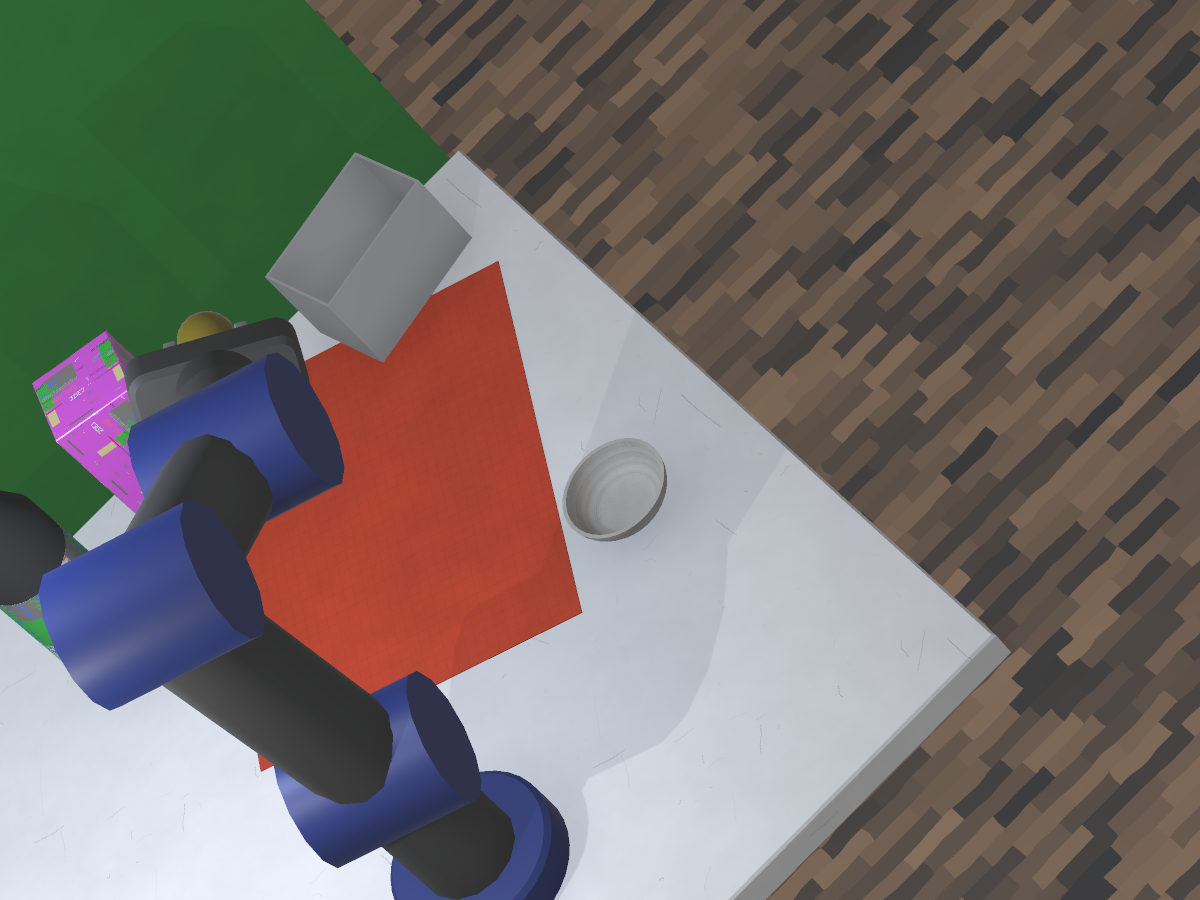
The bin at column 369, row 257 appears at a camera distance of three hundred ninety-four centimetres.
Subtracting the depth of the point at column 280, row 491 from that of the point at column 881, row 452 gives one hundred eleven centimetres.
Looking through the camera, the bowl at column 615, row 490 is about three hundred eighty centimetres away.
